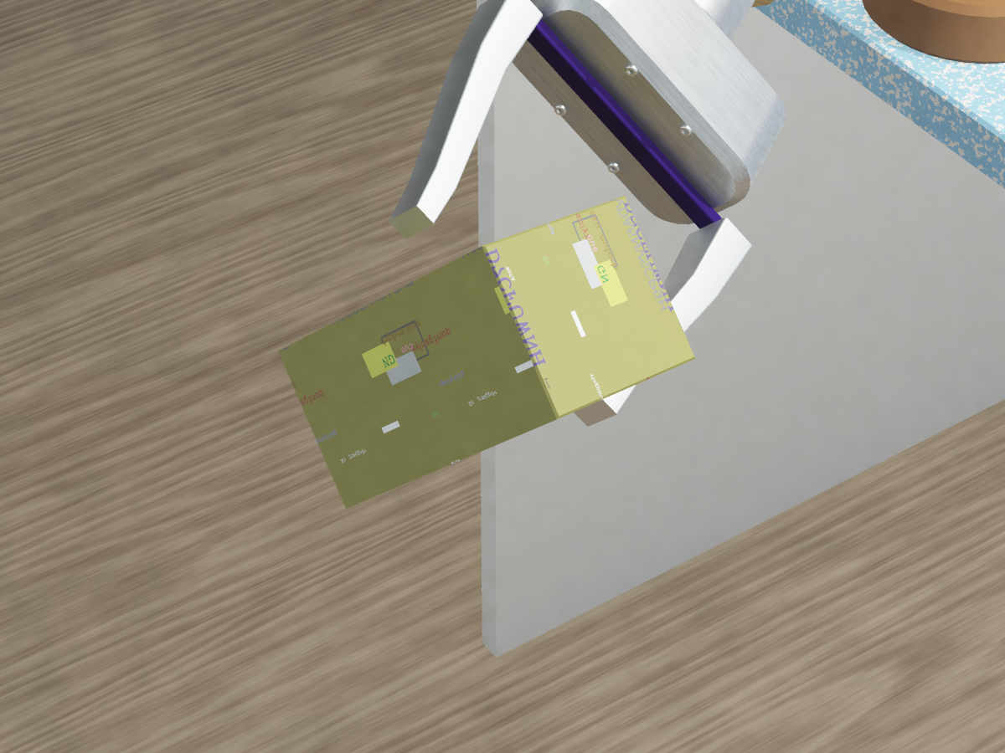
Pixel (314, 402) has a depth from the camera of 95 cm.
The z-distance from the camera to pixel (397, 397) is 92 cm.
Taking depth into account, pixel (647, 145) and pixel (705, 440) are 100 cm apart.
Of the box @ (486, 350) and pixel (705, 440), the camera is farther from pixel (705, 440).
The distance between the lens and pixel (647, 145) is 103 cm.
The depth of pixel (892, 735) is 196 cm.
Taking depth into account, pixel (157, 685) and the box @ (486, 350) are 117 cm apart.
